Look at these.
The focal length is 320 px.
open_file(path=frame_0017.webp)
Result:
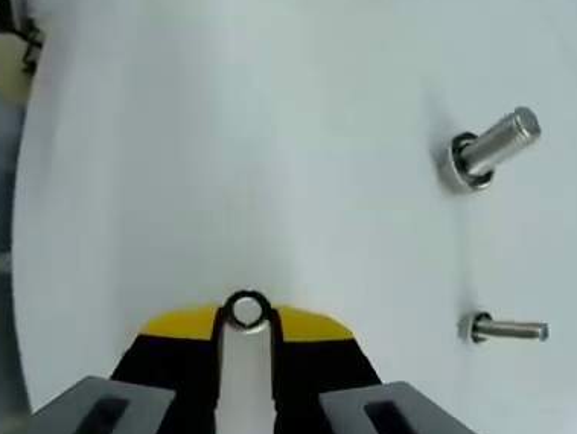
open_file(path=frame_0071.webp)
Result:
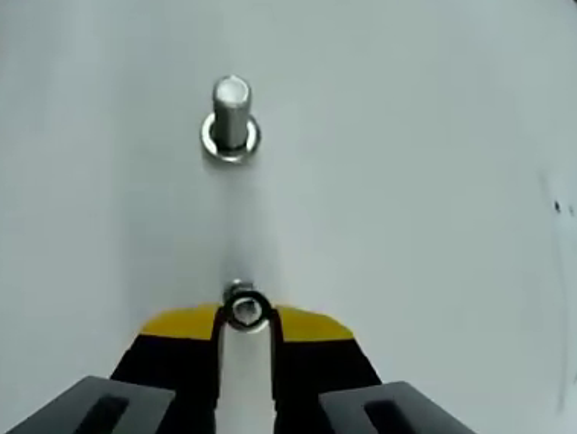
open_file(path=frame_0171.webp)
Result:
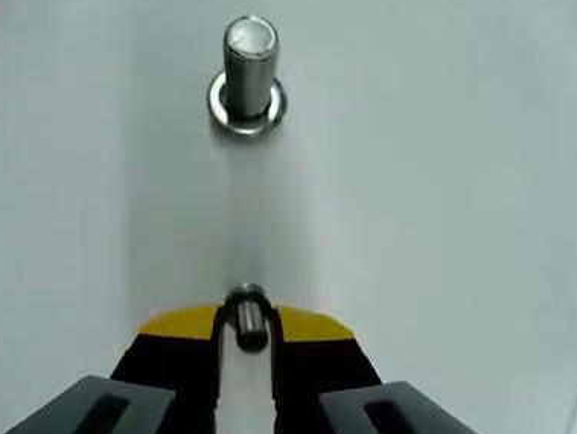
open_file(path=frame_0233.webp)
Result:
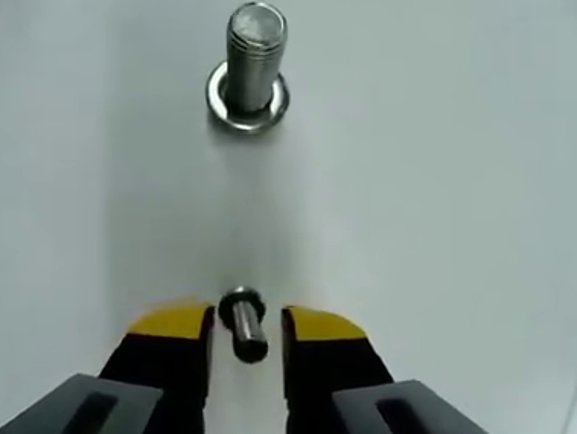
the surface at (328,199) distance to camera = 153 mm.
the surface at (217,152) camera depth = 144 mm.
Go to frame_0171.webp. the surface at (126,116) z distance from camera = 145 mm.
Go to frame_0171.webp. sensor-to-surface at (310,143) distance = 158 mm.
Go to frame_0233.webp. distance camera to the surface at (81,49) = 133 mm.
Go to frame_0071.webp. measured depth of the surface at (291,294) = 194 mm.
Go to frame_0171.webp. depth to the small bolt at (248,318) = 130 mm.
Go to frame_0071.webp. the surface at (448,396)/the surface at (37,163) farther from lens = The surface at (448,396).
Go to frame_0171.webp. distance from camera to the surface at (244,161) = 153 mm.
